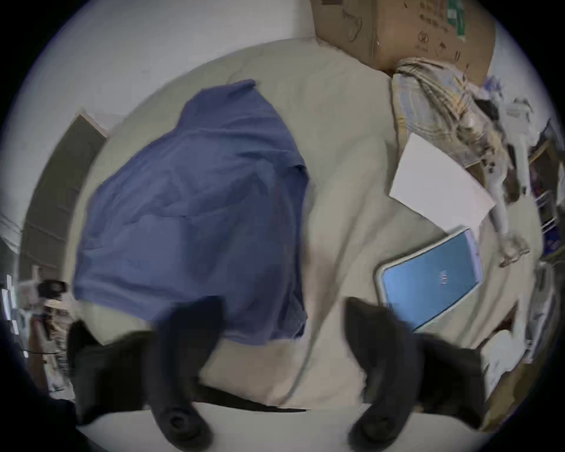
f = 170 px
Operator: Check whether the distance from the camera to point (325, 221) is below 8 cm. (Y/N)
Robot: N
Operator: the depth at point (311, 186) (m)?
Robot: Approx. 0.172 m
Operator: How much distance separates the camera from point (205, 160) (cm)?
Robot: Approx. 25.0 cm
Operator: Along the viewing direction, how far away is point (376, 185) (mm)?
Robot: Approx. 159 mm
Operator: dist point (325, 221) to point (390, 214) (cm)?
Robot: Approx. 7.0 cm
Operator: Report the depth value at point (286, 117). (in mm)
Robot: Approx. 215 mm
